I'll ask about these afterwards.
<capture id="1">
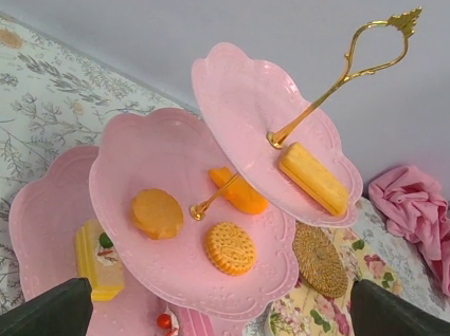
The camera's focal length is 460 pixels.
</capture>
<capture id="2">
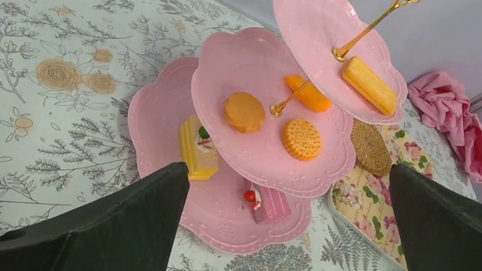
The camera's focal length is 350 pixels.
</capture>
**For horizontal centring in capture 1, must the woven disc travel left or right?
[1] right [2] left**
[2] left

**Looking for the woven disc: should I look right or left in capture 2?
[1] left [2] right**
[2] right

